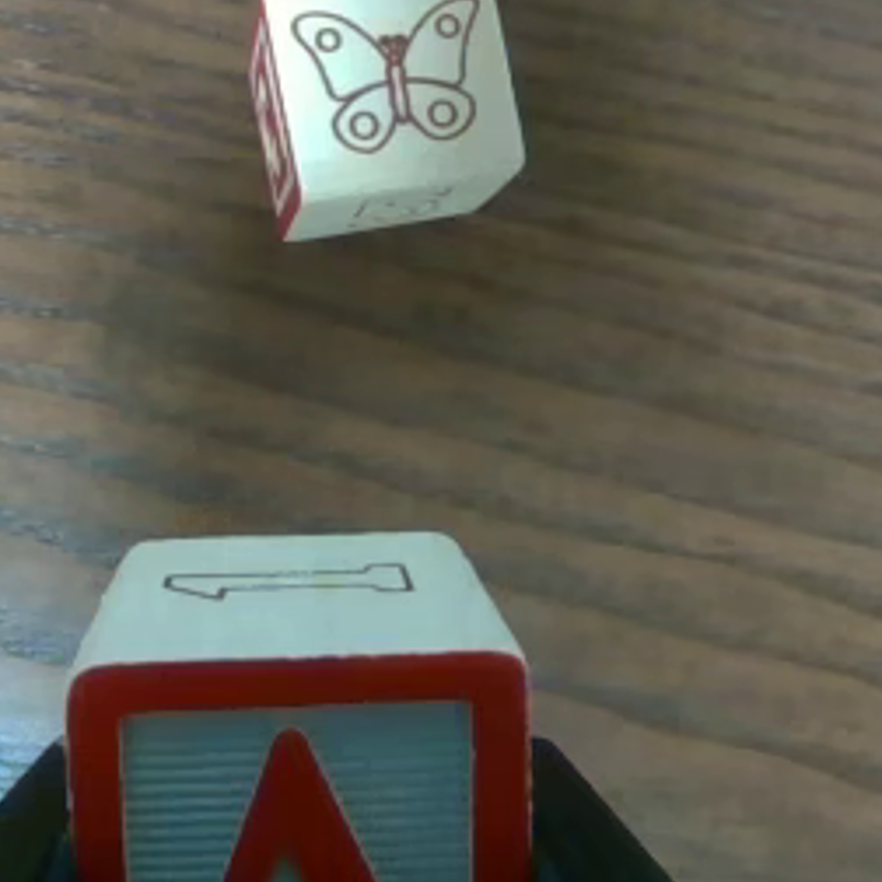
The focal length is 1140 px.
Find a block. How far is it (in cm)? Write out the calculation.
Pixel: (299, 673)
Opposite edges: (71, 778), (526, 778)
Size in pixels = 526 − 71 = 455 px
True size ≈ 3.0 cm
Depth = focal length × true size ÷ size in pixels = 1140 × 3.0 ÷ 455 = 7.5 cm
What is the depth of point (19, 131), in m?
0.171
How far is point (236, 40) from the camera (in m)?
0.175
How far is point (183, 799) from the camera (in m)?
0.073
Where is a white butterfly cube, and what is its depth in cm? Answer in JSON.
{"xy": [376, 68], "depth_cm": 14.6}
